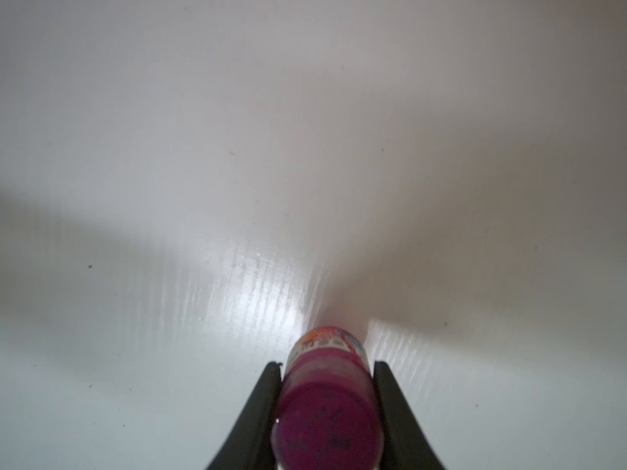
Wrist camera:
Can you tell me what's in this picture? A dark gripper holds a small object with a deep pink, rounded top over a pale, glossy surface.
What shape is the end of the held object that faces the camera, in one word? Round
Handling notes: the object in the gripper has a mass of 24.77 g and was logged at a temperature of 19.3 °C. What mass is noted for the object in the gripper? 24.77 g
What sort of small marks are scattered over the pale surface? Tiny dark specks
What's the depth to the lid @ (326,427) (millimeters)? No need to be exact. The lid @ (326,427) appears at a camera distance of 70 millimeters.
